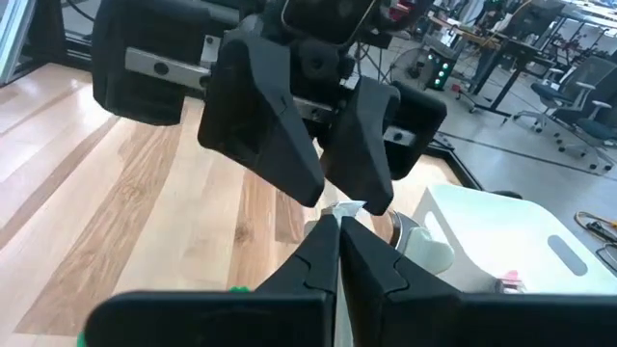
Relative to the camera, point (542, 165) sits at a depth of twelve feet.
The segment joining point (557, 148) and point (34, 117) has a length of eighteen feet.
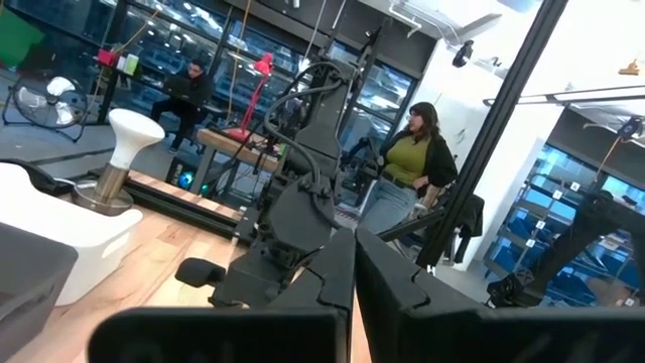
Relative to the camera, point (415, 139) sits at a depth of eight feet.
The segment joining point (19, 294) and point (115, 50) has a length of fourteen feet.
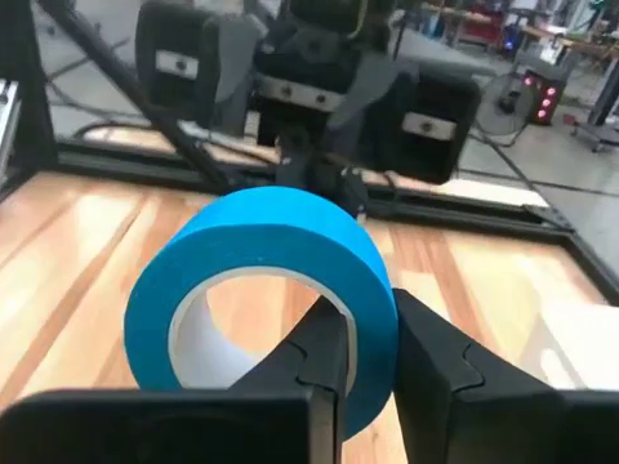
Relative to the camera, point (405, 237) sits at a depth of two feet.
